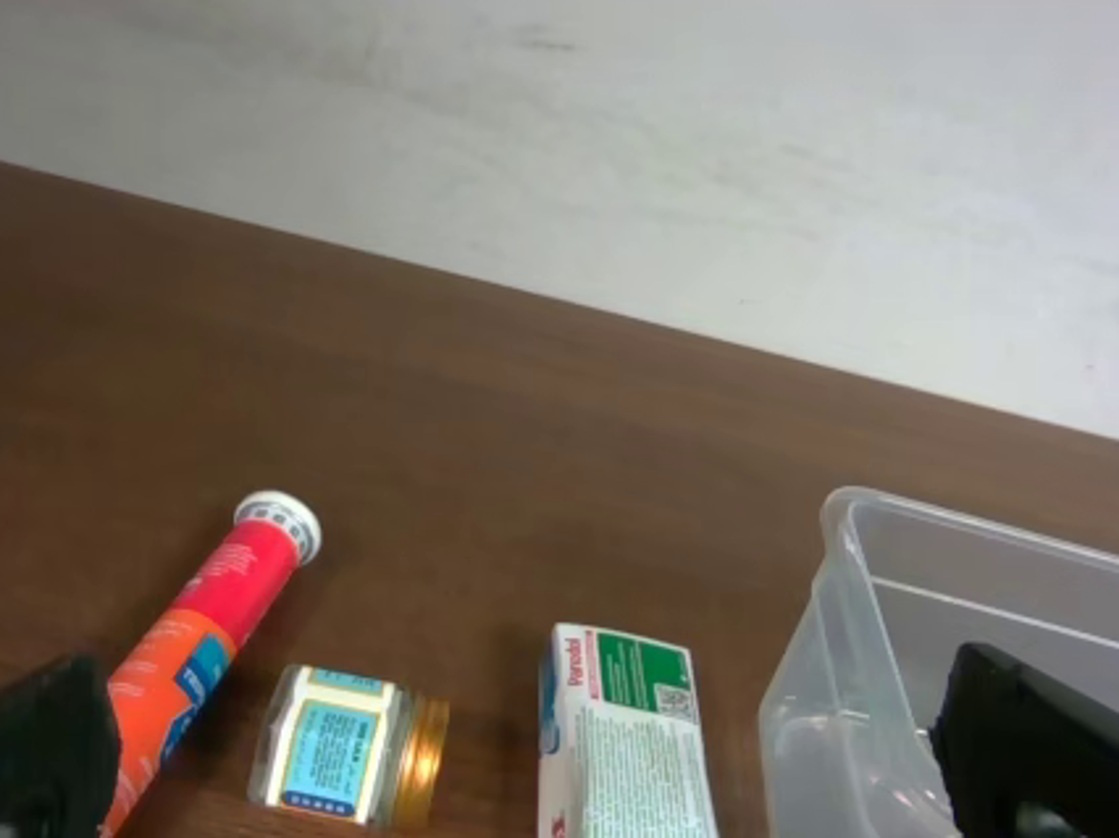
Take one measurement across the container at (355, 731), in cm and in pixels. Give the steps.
Actual size ≈ 5.0 cm
Edge pixels: (263, 729), (438, 767)
Size in pixels = √((438 - 263)² + (767 - 729)²) = 179 px
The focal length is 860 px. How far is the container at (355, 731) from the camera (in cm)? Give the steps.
Depth = focal length × actual size / size in pixels = 860 × 5.0 / 179 = 24.0 cm
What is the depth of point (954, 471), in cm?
54.6
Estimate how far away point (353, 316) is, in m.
0.532
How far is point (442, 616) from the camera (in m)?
0.336
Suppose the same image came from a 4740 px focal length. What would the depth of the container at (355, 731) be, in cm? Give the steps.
Depth = focal length × actual size / size in pixels = 4740 × 5.0 / 179 = 132.4 cm
